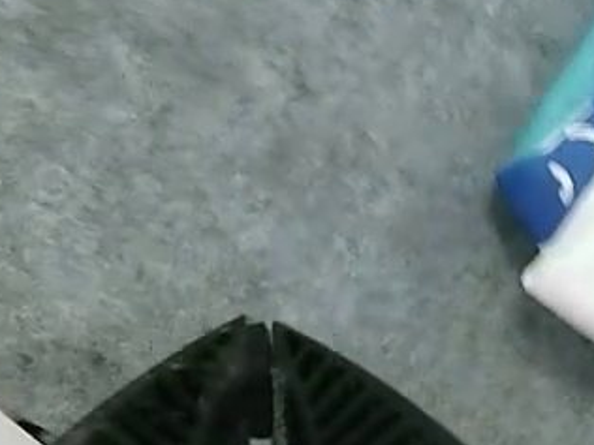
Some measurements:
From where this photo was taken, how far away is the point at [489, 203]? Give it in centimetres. 26.3 cm
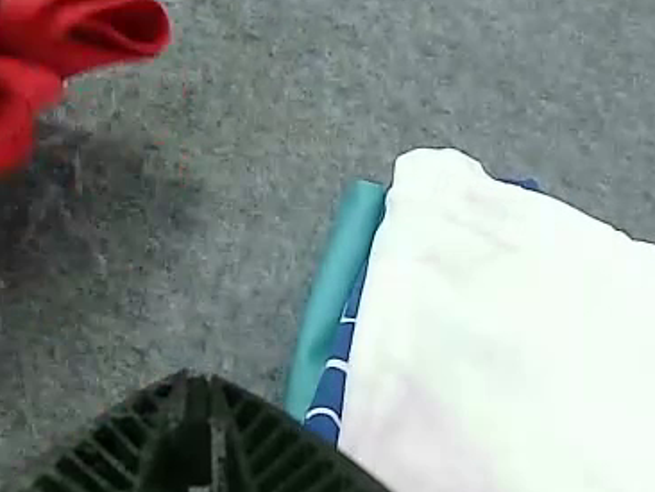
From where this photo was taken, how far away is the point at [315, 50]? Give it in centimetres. 44.1 cm
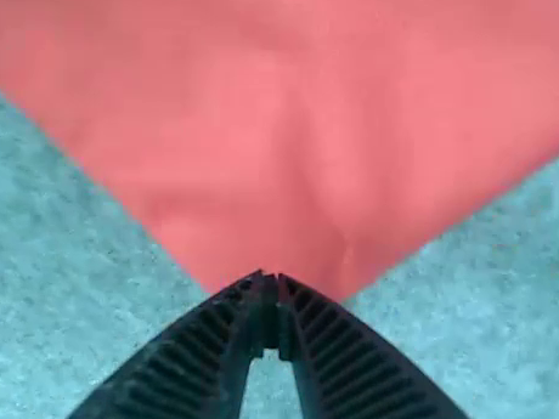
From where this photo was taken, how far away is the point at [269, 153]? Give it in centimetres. 17.2 cm
